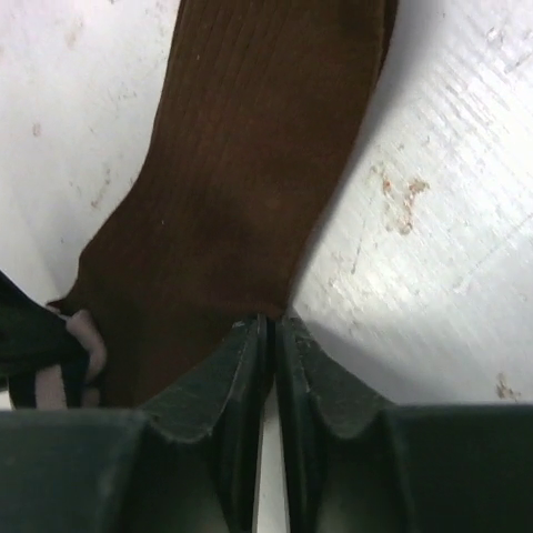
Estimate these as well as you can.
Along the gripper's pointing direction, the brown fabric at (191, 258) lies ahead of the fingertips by 30 millimetres.
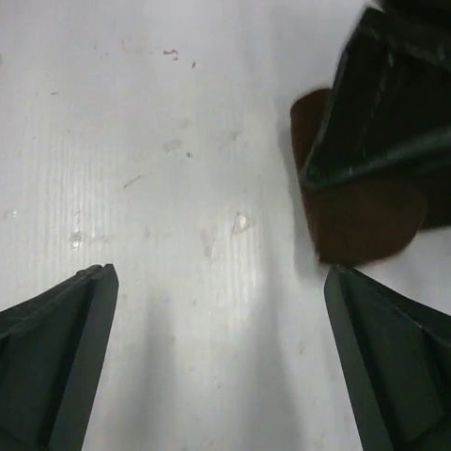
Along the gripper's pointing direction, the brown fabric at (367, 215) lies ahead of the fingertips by 50 millimetres.
